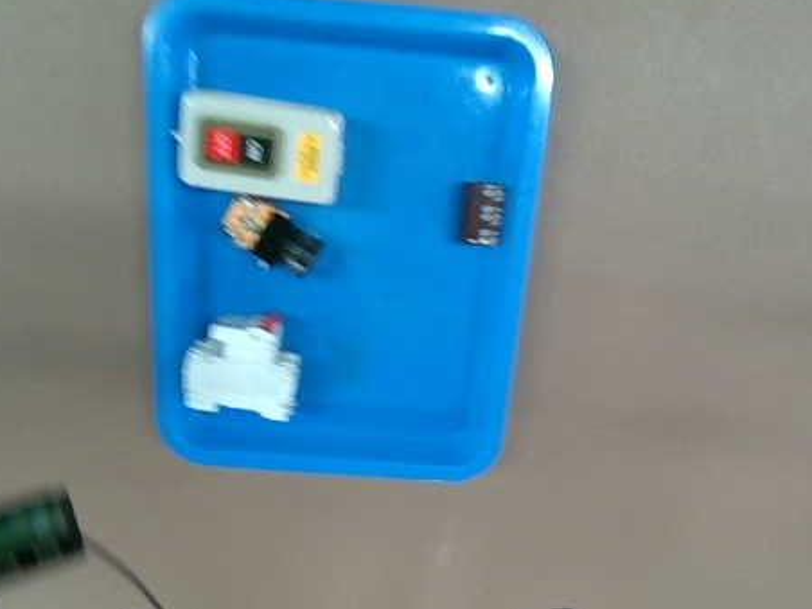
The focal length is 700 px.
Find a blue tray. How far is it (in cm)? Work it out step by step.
Position in the image: (403, 320)
Endpoints: (309, 471), (353, 3)
Size in the image = √((353 − 309)² + (471 − 3)²) = 470 px
Actual size ≈ 33.3 cm
Distance from the camera = focal length × actual size / size in the image = 700 × 33.3 / 470 = 49.6 cm
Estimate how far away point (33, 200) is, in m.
0.50
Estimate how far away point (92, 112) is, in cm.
47.8
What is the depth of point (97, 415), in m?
0.56
